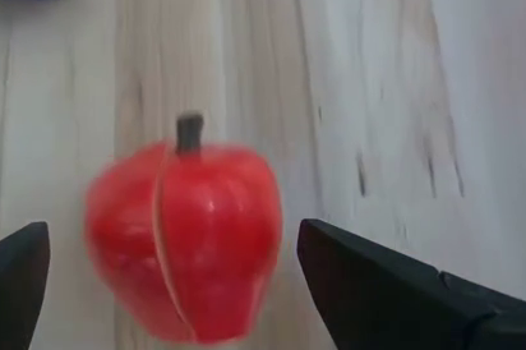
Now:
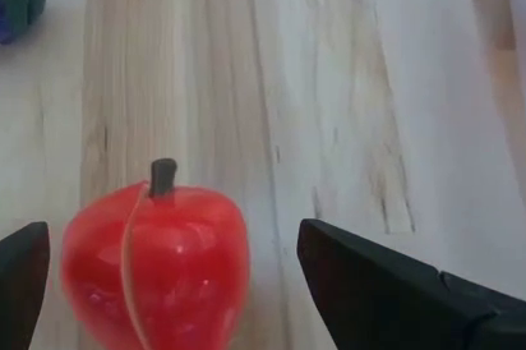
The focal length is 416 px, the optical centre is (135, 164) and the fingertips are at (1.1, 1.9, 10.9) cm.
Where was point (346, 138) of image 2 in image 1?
[393, 94]
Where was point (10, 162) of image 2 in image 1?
[42, 122]
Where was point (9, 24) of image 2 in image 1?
out of view
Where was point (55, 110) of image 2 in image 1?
[87, 66]
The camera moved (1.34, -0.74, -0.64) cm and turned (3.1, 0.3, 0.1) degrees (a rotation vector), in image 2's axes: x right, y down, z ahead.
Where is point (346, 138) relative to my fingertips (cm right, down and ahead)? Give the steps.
Same point in image 1: (393, 94)
Lens distortion: small
With the camera's turn undone = (393, 94) rotated by (-3.1, -0.3, -0.1) degrees = (388, 117)
Disparity in x = 388 − 346 = 42 px
Pixels from centre = 388 − 135 = 253 px
Depth = (focal length × move right − pixels from centre × move ahead) / disparity = (416 × 1.34 − 253 × (-0.64)) / 42 = (557.44 − (-161.92)) / 42 = 719.36 / 42 = 17.1 cm
Right of the camera = (x − centre x) × depth / focal length = (346 − 135) × 17.1 / 416 = 8.7 cm
Down from the camera = (y − centre y) × depth / focal length = (138 − 164) × 17.1 / 416 = -1.1 cm
From the fingertips = (right, down, depth) − fingertips = (8.7, -1.1, 17.1) − (1.1, 1.9, 10.9) = (7.6, -3.0, 6.2) cm
Would closing now pinch that exact spot? no
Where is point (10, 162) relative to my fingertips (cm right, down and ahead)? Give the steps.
Same point in image 1: (42, 122)
Lens distortion: small
With the camera's turn undone = (42, 122) rotated by (-3.1, -0.3, -0.1) degrees = (40, 145)
Disparity in x = 40 − 10 = 30 px
Pixels from centre = 40 − 135 = -95 px
Depth = (focal length × move right − pixels from centre × move ahead) / disparity = (416 × 1.34 − (-95) × (-0.64)) / 30 = (557.44 − 60.8) / 30 = 496.64 / 30 = 16.6 cm
Right of the camera = (x − centre x) × depth / focal length = (10 − 135) × 16.6 / 416 = -5.0 cm
Down from the camera = (y − centre y) × depth / focal length = (162 − 164) × 16.6 / 416 = -0.1 cm
From the fingertips = (right, down, depth) − fingertips = (-5.0, -0.1, 16.6) − (1.1, 1.9, 10.9) = (-6.1, -2.0, 5.7) cm
Would closing now pinch that exact spot? no
